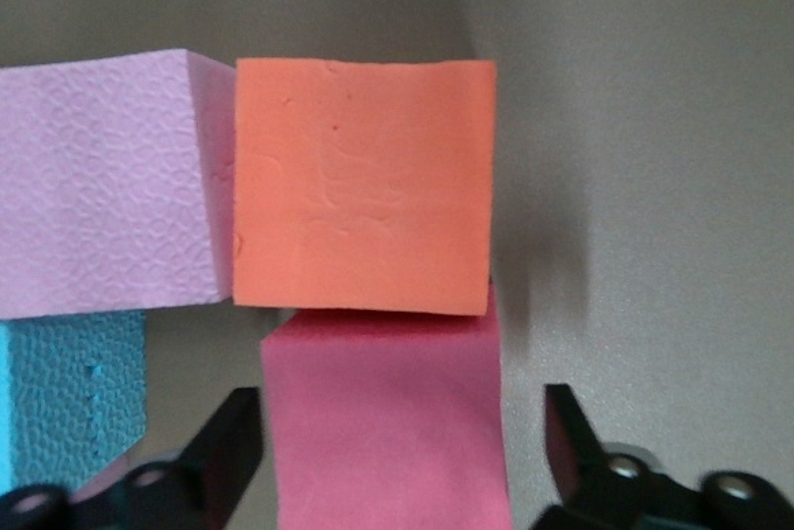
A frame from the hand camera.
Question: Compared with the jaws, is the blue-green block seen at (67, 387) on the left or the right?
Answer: left

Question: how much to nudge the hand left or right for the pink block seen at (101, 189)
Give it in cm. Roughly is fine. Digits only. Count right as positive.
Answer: -7

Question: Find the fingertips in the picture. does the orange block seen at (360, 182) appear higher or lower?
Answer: Higher

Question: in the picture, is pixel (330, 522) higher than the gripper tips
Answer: No

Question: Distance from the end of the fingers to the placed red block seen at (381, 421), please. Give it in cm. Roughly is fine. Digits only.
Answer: 4

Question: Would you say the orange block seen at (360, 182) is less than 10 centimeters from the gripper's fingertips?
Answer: Yes

